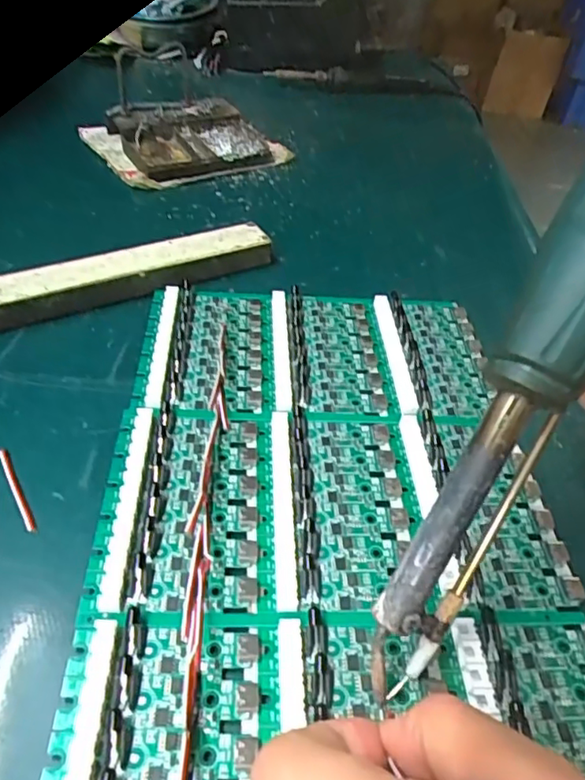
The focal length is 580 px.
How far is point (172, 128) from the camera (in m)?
0.480
